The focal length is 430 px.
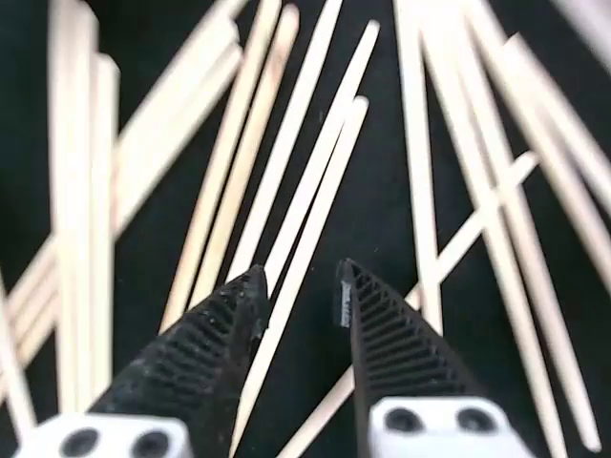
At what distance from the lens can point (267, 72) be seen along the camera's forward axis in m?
0.139

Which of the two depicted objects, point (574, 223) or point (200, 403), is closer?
point (200, 403)

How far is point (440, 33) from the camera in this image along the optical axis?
0.458ft

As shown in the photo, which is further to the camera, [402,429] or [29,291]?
[29,291]

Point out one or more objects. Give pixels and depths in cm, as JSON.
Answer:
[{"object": "chopsticks", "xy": [326, 198], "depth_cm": 14.6}]

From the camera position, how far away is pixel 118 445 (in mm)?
70

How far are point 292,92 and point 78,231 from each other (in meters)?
0.085

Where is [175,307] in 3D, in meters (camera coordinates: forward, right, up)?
(0.150, -0.043, -0.030)

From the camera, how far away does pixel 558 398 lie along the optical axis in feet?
0.518

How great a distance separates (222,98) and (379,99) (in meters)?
0.051

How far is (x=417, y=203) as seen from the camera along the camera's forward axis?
147mm

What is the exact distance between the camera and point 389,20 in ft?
0.460

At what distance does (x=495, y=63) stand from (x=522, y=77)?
0.010 metres

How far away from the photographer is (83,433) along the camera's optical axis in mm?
73

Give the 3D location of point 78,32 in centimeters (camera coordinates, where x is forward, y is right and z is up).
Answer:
(13.8, -7.0, 6.0)

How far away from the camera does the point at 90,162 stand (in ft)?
0.470

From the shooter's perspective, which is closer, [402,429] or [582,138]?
[402,429]

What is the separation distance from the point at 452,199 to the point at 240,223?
0.073 metres
